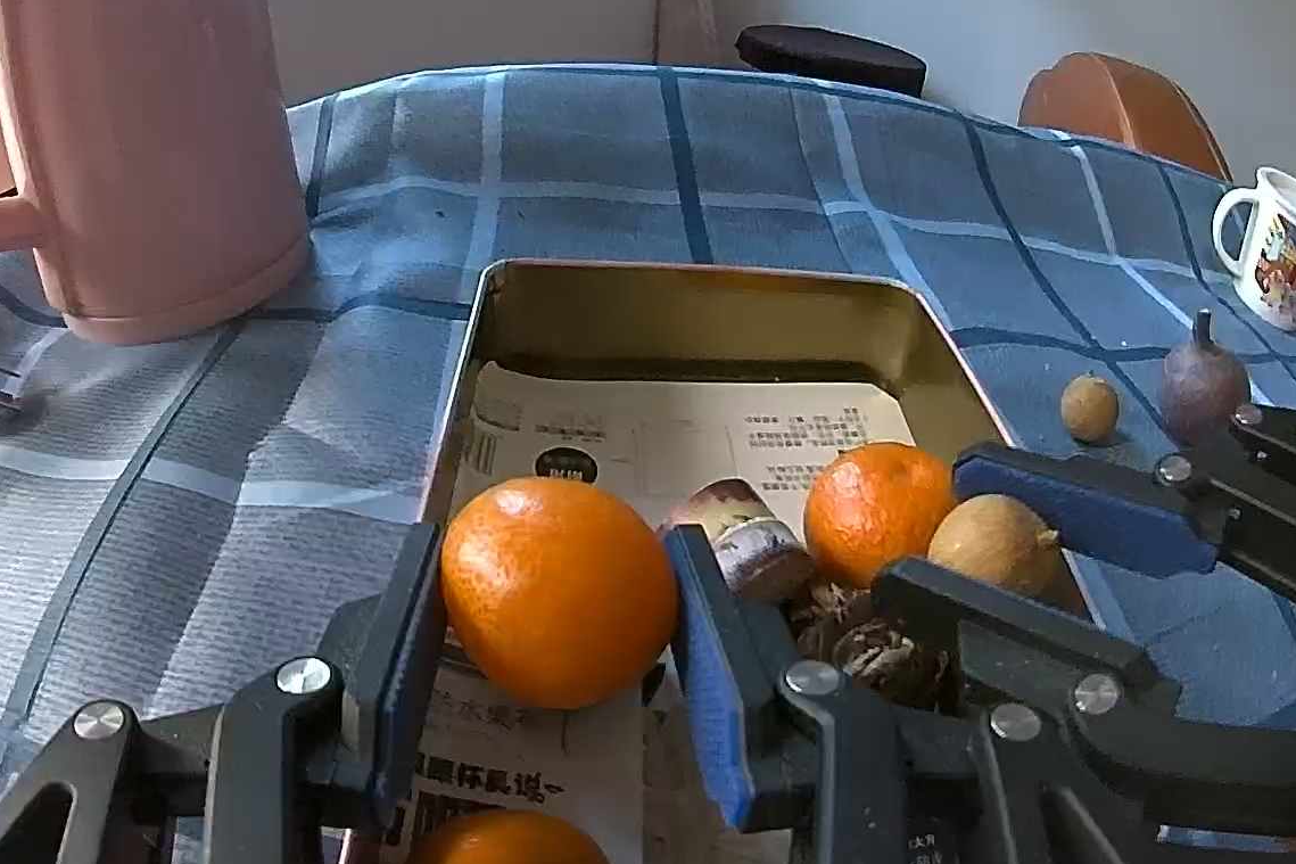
How far apart, point to point, are the orange at (558, 586) and the small tan fruit at (995, 541)? Say it as you would aloud.
eight centimetres
What's the minimum gripper opening that fits around the orange at (558, 586)? Say it as you would aloud.
three centimetres
